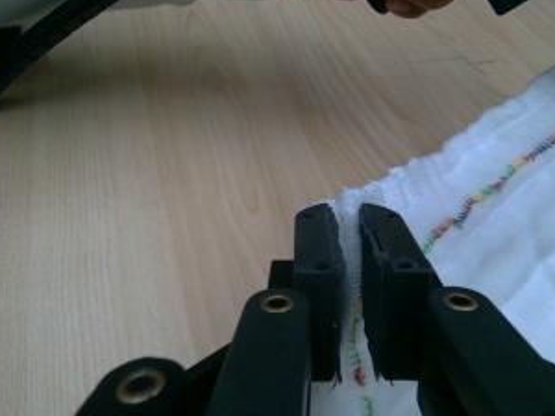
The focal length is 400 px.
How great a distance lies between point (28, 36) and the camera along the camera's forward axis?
0.224m

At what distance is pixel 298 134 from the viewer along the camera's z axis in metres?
0.259

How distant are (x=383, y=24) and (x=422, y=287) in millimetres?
345

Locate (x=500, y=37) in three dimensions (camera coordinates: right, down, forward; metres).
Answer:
(0.217, -0.166, 0.372)

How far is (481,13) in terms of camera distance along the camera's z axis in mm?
398

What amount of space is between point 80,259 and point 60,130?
8.9 cm

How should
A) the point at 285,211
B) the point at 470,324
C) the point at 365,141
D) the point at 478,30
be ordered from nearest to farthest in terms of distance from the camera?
the point at 470,324 → the point at 285,211 → the point at 365,141 → the point at 478,30

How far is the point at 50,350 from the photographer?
0.552 ft

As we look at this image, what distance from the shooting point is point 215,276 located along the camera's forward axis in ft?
0.634

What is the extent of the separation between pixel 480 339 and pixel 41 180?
0.731 ft

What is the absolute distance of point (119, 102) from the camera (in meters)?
0.259

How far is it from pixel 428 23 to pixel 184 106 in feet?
0.837

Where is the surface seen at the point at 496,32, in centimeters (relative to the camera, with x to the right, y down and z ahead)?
(21.7, -17.4, 37.8)

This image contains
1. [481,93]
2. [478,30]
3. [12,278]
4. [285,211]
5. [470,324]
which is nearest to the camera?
[470,324]

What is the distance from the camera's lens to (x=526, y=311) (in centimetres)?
19.5

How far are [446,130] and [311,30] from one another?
0.144 m

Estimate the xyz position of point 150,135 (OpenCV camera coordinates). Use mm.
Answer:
(-74, -43, 244)

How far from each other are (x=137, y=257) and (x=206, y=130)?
94 mm

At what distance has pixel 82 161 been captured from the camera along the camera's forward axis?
228 mm

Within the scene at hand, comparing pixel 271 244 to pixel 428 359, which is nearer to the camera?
pixel 428 359

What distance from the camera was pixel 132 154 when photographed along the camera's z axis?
0.769ft

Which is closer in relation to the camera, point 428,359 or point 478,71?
point 428,359
